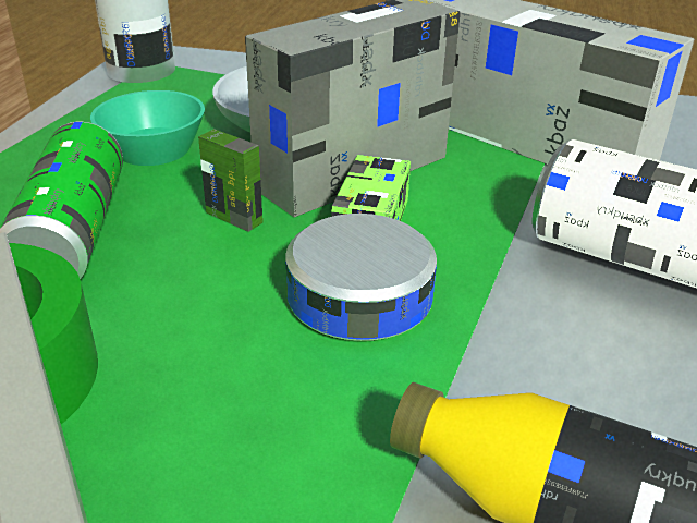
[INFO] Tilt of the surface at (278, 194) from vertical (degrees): 0°
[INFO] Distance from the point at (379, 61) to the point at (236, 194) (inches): 5.1 inches
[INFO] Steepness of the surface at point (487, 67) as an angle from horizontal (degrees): 90°
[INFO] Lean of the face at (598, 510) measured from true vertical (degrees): 30°
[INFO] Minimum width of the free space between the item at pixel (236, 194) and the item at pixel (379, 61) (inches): 0.8 inches
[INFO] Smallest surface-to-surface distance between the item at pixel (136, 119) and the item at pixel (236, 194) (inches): 2.6 inches
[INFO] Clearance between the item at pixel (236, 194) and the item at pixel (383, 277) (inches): 2.3 inches
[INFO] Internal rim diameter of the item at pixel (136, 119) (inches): 3.2 inches
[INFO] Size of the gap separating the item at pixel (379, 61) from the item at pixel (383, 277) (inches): 2.2 inches
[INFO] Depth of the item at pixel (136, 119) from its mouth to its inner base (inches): 1.1 inches
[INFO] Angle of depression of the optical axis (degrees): 35°
